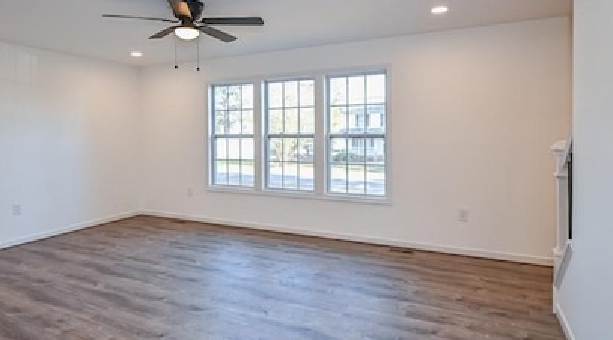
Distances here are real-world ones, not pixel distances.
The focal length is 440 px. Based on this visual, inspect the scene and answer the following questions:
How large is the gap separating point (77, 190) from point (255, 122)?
8.93 ft

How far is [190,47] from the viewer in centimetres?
566

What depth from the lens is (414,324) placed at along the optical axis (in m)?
3.09

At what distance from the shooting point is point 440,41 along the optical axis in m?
5.05

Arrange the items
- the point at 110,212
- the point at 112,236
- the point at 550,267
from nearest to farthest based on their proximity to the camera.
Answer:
the point at 550,267 < the point at 112,236 < the point at 110,212

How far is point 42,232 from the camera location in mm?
5408

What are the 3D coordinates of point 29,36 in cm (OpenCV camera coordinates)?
(-312, -150, 471)

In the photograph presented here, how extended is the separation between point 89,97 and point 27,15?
225 cm

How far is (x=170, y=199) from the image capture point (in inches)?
269

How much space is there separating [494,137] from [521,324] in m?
2.26

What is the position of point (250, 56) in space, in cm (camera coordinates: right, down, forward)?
(-79, -156, 610)

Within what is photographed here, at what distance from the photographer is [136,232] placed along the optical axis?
5.79m

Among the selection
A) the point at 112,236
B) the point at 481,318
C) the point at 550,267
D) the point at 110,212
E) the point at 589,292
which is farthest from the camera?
the point at 110,212

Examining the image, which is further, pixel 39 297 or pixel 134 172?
pixel 134 172

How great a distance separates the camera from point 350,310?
3.30m

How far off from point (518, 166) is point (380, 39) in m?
2.06

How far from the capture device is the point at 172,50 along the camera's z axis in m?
5.72

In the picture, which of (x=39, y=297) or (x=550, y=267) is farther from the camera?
(x=550, y=267)

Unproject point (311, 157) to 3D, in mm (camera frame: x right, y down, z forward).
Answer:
(37, -160, 5876)

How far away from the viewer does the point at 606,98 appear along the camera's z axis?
226cm

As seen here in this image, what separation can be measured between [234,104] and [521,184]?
3.81 m

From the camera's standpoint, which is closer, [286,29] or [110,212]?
[286,29]

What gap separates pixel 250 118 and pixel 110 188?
8.12 feet
